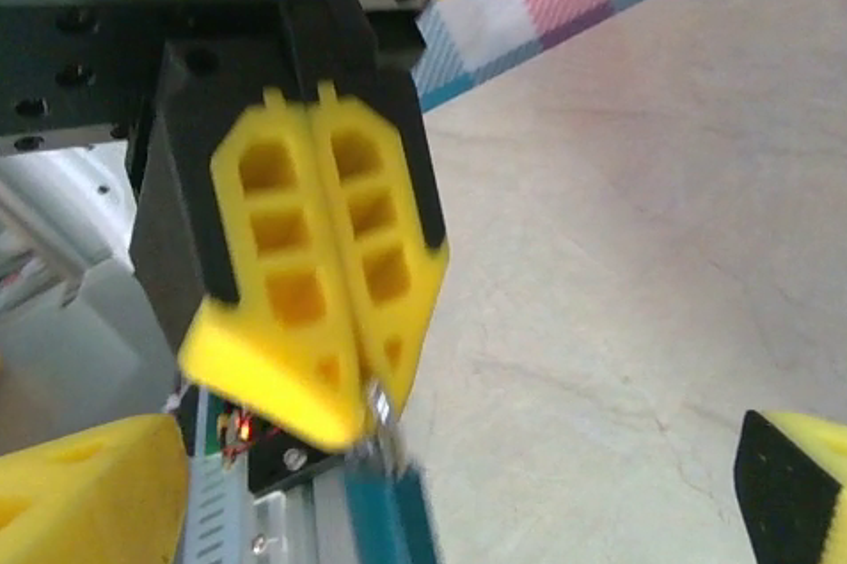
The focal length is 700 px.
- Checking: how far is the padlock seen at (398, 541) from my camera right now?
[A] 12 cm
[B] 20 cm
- [A]
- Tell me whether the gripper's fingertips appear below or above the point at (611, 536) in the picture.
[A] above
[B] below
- [A]
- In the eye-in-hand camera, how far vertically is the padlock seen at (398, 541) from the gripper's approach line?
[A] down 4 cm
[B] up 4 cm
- [A]
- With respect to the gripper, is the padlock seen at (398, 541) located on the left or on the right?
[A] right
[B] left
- [B]
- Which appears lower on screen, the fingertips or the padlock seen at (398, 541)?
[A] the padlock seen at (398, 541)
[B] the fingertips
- [A]
